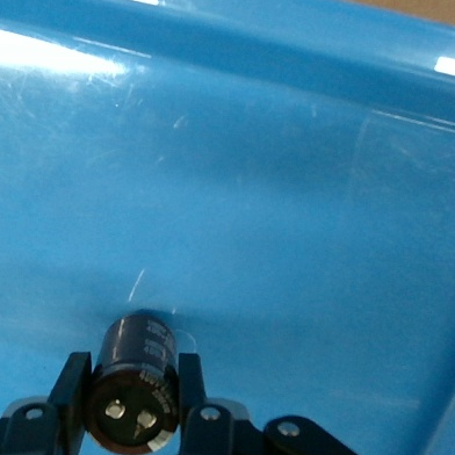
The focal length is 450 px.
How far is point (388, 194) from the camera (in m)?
0.16
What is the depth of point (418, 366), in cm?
18.0
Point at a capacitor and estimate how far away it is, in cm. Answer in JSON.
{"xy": [136, 380], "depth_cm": 13.6}
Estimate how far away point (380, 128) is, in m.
0.15
